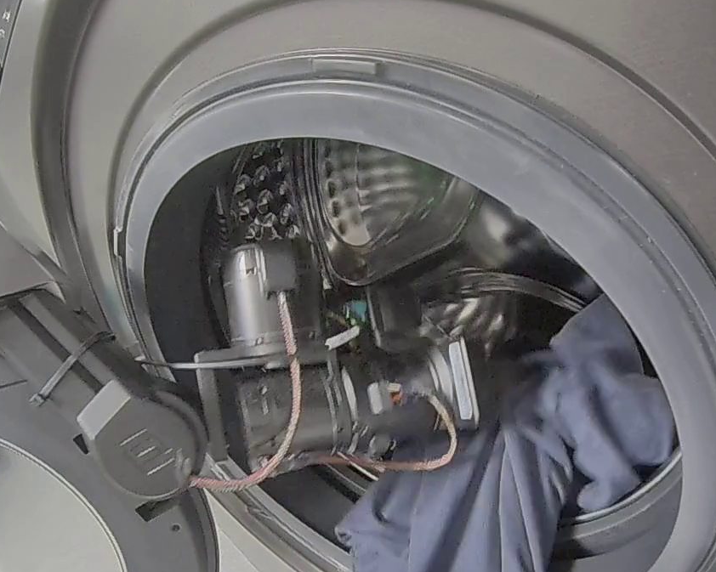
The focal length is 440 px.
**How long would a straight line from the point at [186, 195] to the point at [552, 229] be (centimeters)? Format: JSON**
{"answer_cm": 15.8}

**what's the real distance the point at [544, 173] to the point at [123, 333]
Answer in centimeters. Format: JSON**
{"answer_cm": 29.6}

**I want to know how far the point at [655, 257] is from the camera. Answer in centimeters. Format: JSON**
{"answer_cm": 9.2}

